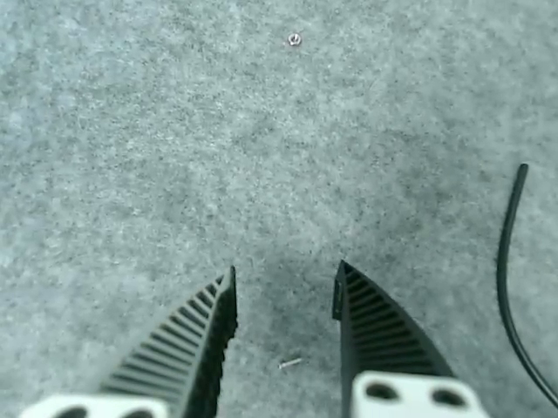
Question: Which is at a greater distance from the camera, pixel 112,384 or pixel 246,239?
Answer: Pixel 246,239 sits farther back.

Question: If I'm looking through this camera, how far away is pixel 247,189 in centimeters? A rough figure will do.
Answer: Roughly 16 centimeters.

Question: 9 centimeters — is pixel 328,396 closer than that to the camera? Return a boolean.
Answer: False

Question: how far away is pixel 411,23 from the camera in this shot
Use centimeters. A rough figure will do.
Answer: Depth: 18 centimeters.

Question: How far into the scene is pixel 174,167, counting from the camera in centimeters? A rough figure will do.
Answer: 16 centimeters from the camera.

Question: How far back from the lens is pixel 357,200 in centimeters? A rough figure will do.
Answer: That's 17 centimeters.

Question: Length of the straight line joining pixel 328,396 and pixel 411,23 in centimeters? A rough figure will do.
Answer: Looks like 16 centimeters.

